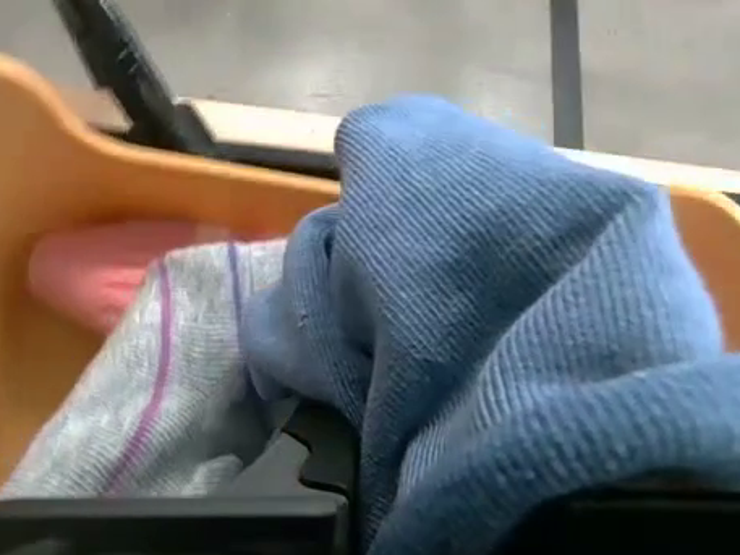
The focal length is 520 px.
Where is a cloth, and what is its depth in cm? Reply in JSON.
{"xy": [486, 313], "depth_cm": 7.6}
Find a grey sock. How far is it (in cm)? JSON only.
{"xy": [154, 431], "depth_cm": 9.5}
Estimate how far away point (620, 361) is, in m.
0.06
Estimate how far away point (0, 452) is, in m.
0.15
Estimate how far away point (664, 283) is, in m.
0.07
